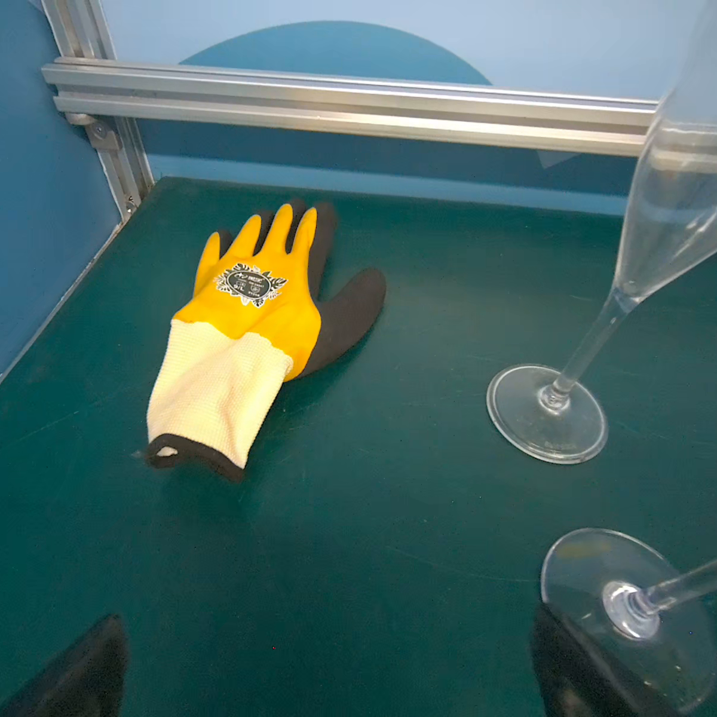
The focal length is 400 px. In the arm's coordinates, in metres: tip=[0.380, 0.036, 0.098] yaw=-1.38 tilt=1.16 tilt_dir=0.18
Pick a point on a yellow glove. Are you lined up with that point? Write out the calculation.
Yellow glove: pixel (255, 334)
Where the gripper would land if lowered vertically: (315, 687)
Gap right in the image ≈ -0.035 m
Gap up in the image ≈ 0.155 m
Image right, in the arm's axes = (cos(yaw), sin(yaw)) = (cos(-1.38), sin(-1.38)) = (0.190, -0.982)
Image up, in the arm's axes = (-sin(yaw), cos(yaw)) = (0.982, 0.190)
Move = gap right × image right + gap up × image up = -0.035 × (0.190, -0.982) + 0.155 × (0.982, 0.190) = (0.146, 0.064) m
Target = tip + move = (0.380, 0.036) + (0.146, 0.064) = (0.526, 0.100) m
Distance to move = √(0.146² + 0.064²) = 0.159 m
Lined up (within 0.02 m)? 0.159 ≥ 0.02, so no
